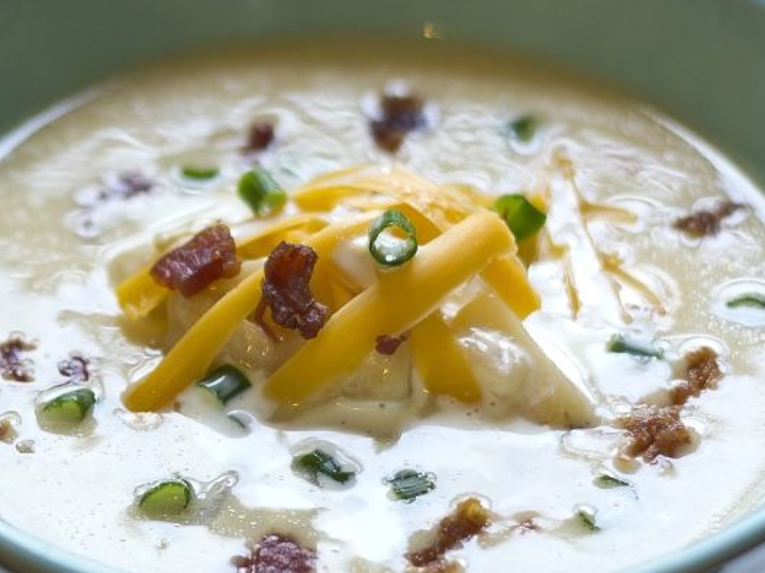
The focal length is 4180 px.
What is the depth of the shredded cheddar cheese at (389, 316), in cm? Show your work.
Opposite edges: (271, 398), (500, 220)
True size ≈ 3.8 cm
Size in pixels = √((500 − 271)² + (398 − 220)²) = 290 px
Depth = focal length × true size / size in pixels = 4180 × 3.8 / 290 = 54.8 cm
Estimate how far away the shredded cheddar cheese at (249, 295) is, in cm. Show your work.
Opposite edges: (132, 412), (347, 218)
True size ≈ 3.9 cm
Size in pixels = √((347 − 132)² + (412 − 218)²) = 290 px
Depth = focal length × true size / size in pixels = 4180 × 3.9 / 290 = 56.2 cm
